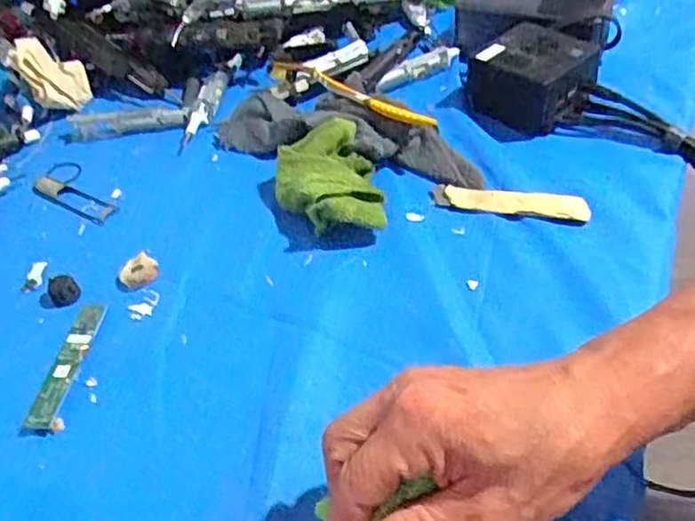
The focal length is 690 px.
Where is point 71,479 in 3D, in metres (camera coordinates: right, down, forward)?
(-0.149, 0.118, 0.372)

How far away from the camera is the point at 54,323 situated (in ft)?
1.493

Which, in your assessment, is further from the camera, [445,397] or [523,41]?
[523,41]

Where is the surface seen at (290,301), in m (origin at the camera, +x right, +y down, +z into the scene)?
(-0.037, 0.027, 0.445)

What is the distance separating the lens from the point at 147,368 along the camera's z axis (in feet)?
1.389

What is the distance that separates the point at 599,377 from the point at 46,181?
46.4cm

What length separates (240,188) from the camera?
541 mm

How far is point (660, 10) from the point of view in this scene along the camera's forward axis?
26.24 inches

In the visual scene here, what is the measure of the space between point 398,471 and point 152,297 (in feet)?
0.835

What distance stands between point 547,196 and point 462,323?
4.85 inches

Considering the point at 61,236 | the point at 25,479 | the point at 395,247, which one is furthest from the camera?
the point at 61,236

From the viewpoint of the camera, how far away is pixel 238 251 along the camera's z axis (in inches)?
19.13

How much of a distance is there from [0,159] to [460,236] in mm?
399

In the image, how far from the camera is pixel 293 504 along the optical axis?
13.57 inches

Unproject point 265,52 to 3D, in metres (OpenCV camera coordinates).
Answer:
(-0.074, -0.187, 0.617)

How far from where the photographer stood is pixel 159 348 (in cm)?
43.3

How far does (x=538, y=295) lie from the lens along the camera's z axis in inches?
16.95

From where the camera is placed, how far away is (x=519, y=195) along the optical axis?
0.484 m

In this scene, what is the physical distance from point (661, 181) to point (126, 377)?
388 millimetres

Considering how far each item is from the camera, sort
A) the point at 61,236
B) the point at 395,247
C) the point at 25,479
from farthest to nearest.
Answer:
the point at 61,236, the point at 395,247, the point at 25,479

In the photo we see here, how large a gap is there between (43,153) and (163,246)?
0.182 meters

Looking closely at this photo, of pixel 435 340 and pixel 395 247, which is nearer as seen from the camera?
pixel 435 340

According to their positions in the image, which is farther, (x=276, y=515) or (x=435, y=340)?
(x=435, y=340)
